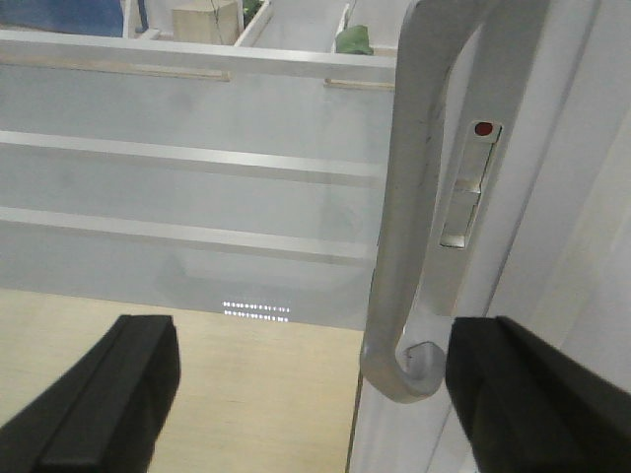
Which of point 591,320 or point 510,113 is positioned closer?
point 510,113

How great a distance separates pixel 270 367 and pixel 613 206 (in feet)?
3.61

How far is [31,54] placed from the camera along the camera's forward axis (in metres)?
0.29

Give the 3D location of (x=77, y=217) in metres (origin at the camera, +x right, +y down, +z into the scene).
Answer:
(-0.163, -0.002, 0.341)

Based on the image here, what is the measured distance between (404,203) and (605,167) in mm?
113

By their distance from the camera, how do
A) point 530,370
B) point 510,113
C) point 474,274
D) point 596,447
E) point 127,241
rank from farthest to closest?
point 127,241
point 474,274
point 510,113
point 530,370
point 596,447

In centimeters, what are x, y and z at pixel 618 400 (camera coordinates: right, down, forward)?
(5.0, 3.0, 8.0)

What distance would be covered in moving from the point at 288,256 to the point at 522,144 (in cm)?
18.1

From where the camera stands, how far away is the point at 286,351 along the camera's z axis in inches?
50.66

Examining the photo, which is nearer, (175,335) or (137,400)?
(137,400)

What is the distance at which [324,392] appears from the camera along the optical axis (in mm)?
1203

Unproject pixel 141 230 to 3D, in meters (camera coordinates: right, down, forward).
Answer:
(-0.120, 0.007, 0.341)

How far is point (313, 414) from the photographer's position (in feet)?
3.82

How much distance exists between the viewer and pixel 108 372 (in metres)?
0.09

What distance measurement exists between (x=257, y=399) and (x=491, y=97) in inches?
41.90

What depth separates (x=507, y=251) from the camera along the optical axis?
0.29 metres

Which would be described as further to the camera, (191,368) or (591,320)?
(191,368)

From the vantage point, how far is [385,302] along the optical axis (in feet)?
0.86

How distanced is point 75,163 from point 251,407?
3.089ft

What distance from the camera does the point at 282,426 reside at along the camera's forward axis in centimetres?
109.8

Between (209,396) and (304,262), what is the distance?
914 mm

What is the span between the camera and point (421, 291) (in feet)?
1.05

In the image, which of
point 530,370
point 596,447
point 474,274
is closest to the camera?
point 596,447
